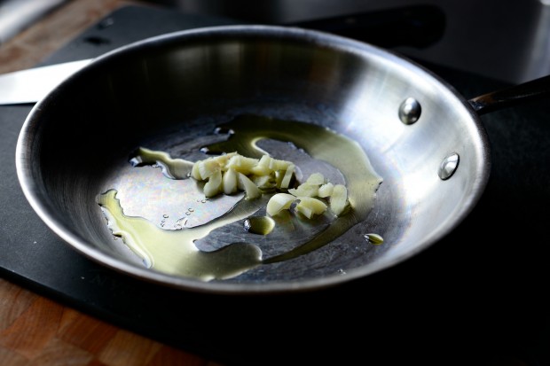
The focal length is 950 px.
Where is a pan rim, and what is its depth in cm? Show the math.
Position in the image: (231, 287)
Opposite edges: (19, 177), (487, 149)
Apparent size = √((487 − 19)² + (177 − 149)²) = 469 px
Real size ≈ 21.5 cm
Distance from the camera = focal length × real size / apparent size = 950 × 21.5 / 469 = 43.6 cm
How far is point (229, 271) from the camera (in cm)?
46.2
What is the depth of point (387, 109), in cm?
55.8
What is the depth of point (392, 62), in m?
0.551
